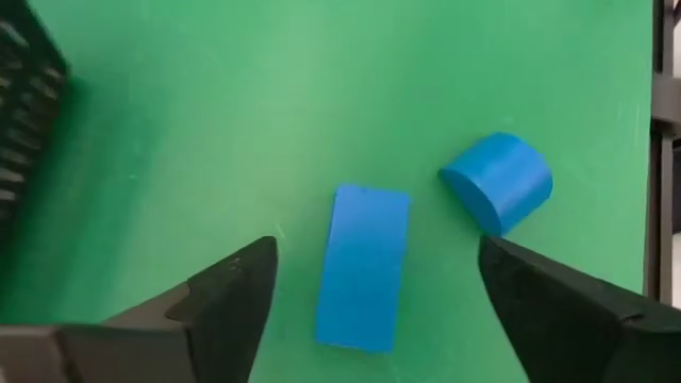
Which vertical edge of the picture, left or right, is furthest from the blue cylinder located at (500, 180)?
left
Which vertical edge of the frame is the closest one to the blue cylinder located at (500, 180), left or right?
right
